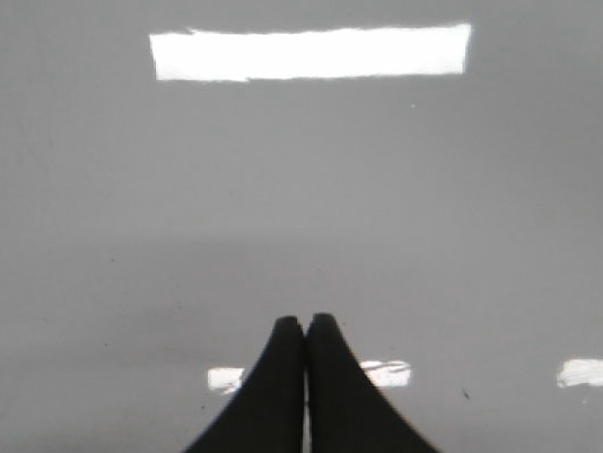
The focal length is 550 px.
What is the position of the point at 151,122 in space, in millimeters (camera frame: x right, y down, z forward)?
(-54, -38, 199)

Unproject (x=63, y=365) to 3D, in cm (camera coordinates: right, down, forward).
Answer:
(-7.8, 4.5, 18.5)

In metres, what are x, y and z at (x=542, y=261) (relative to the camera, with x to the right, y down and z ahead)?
(0.085, 0.012, 0.197)

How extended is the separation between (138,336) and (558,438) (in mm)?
144

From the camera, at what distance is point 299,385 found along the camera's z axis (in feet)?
0.283

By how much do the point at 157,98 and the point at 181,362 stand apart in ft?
0.306

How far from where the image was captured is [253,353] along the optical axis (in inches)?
7.42

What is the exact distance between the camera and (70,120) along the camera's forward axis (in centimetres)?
19.8

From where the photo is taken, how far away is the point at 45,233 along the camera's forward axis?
192 mm

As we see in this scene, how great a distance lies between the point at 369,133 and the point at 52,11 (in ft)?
0.412

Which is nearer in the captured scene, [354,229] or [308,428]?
[308,428]

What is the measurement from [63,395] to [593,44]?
0.228 m

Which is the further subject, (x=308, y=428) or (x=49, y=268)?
(x=49, y=268)

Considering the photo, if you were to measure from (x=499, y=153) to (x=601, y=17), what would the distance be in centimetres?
7.0

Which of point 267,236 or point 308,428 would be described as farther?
point 267,236

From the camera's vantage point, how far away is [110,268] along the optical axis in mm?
191

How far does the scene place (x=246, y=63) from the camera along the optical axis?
0.666ft

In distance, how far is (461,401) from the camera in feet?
0.618

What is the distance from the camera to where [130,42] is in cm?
20.3

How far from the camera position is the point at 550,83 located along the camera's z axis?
0.207 meters

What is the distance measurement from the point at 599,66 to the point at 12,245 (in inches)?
8.76
